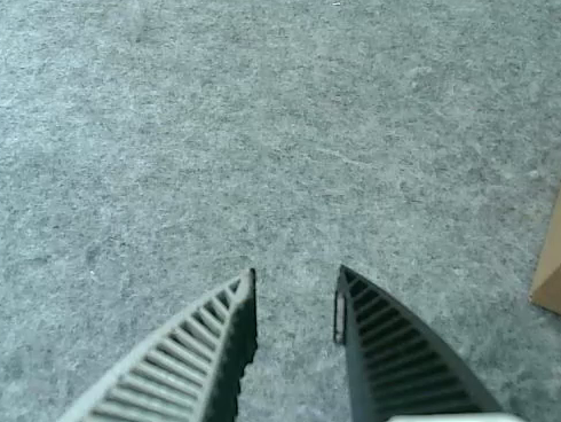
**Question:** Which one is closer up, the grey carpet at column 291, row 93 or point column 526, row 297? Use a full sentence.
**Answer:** Between the grey carpet at column 291, row 93 and point column 526, row 297, the one that comes first in depth is point column 526, row 297.

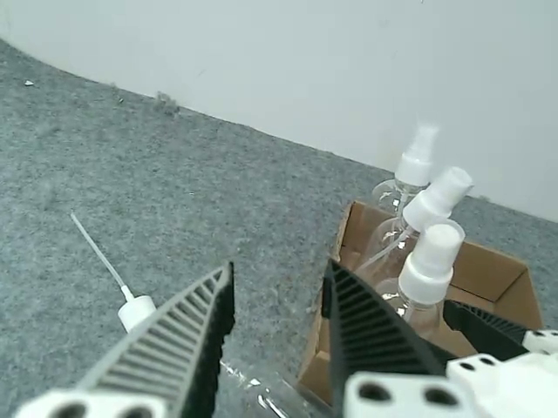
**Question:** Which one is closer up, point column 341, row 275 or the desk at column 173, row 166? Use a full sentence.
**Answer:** Between point column 341, row 275 and the desk at column 173, row 166, the one that comes first in depth is point column 341, row 275.

